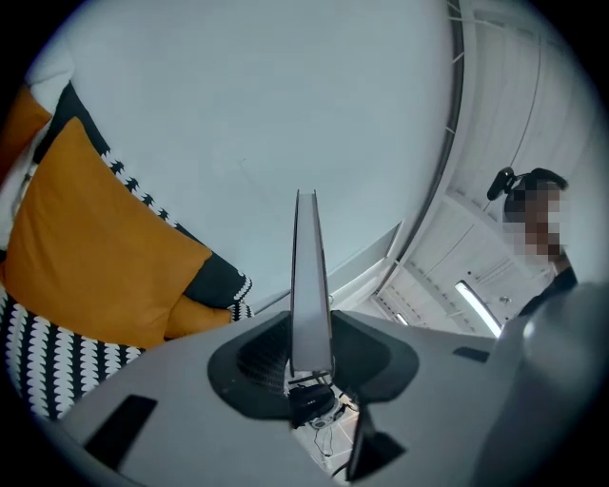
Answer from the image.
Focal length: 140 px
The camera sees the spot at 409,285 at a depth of three hundred eight centimetres.
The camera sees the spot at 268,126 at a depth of forty-six centimetres.
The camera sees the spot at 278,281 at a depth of one hundred two centimetres.
